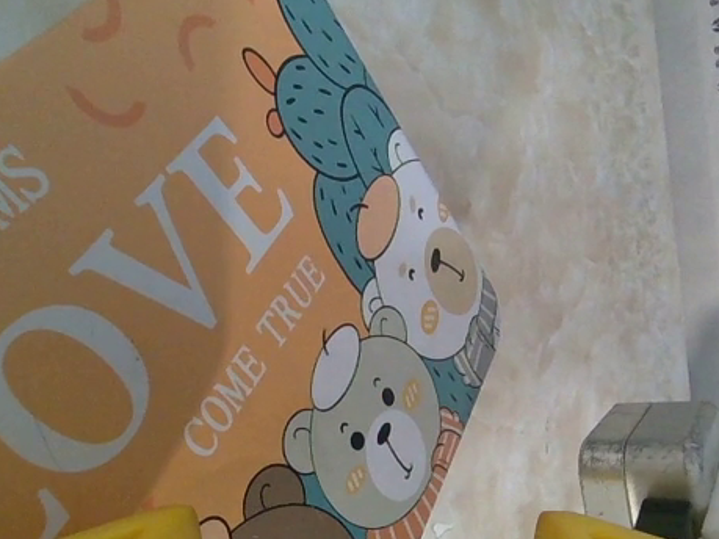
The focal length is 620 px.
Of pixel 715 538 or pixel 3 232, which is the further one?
pixel 715 538

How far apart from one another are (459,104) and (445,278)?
17.8 cm

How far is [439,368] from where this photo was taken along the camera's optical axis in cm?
15.9

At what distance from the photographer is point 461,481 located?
0.947ft

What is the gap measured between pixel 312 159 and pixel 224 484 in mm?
67

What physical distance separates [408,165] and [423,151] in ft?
0.456

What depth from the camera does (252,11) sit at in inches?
4.87

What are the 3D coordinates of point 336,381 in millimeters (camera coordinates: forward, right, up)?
(130, -5, -24)

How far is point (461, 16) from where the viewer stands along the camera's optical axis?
1.071ft

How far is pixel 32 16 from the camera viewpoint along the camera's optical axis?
16.3cm

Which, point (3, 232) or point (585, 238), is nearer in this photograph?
point (3, 232)

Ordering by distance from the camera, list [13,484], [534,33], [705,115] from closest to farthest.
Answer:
[13,484] < [534,33] < [705,115]

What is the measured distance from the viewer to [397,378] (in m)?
0.146

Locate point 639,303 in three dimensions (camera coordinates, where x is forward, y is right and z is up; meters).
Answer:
(0.504, 0.231, -0.028)

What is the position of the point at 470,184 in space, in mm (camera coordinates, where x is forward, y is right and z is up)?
(319, 57, 43)

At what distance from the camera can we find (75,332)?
0.090 metres

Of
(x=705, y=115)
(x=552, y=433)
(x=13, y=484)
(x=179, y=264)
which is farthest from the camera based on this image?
(x=705, y=115)

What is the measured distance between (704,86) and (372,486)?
651 millimetres

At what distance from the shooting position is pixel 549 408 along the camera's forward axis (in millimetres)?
366

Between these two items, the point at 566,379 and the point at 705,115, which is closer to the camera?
the point at 566,379

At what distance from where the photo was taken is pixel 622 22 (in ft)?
1.733

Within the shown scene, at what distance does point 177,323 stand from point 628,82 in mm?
524

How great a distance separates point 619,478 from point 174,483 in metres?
0.086
